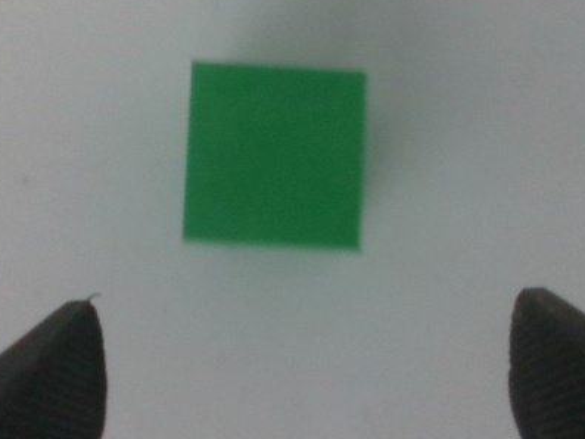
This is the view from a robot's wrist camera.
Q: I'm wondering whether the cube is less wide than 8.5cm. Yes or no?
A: Yes
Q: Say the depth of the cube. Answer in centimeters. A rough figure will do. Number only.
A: 18
